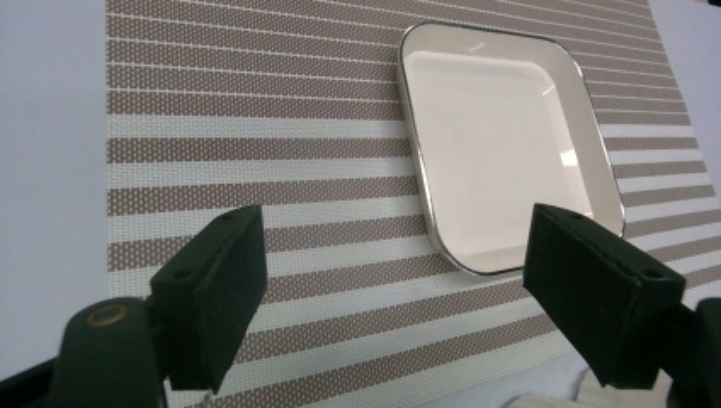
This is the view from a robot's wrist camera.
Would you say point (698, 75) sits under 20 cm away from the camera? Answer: no
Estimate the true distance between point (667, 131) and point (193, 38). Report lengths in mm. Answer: 381 mm or so.
